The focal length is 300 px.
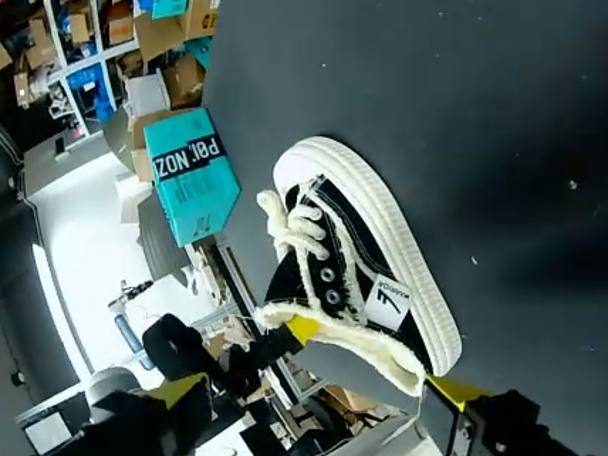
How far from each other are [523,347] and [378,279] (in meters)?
0.13

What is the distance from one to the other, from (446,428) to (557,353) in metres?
0.14

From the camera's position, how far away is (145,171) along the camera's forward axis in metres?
1.70

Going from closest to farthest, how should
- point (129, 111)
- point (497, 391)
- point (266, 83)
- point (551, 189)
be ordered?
point (551, 189)
point (497, 391)
point (266, 83)
point (129, 111)

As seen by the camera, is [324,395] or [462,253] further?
[324,395]

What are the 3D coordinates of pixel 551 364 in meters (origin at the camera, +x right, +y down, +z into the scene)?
(0.176, 0.089, 0.139)

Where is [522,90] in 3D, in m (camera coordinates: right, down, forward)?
(0.115, -0.080, 0.117)

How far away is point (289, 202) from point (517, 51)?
218 mm

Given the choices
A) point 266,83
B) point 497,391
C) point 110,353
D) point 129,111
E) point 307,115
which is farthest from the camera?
point 110,353

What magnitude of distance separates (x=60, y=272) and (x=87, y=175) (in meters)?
1.22

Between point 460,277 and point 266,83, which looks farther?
point 266,83

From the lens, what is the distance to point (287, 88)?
31.4 cm

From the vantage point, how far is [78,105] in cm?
236.3

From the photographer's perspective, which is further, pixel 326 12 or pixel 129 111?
pixel 129 111

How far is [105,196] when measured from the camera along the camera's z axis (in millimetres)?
3026

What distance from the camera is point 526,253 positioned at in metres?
0.15

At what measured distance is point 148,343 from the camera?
0.742 ft

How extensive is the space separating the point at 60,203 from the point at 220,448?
3.45 metres

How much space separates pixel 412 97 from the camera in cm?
18.5

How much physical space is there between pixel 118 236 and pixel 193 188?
3.11 metres

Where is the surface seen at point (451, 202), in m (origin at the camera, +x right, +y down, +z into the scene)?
(0.102, -0.020, 0.192)

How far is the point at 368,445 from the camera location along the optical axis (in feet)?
4.79

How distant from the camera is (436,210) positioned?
0.20 meters
